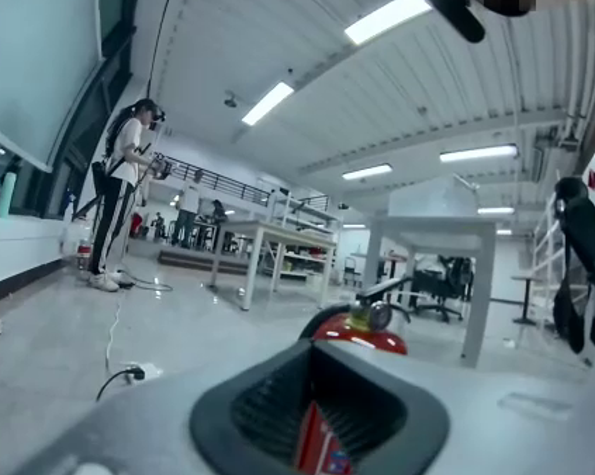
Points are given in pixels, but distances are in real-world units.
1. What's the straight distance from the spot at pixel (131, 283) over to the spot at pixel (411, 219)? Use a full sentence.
The estimated distance from the spot at pixel (411, 219) to the spot at pixel (131, 283) is 2.016 m.
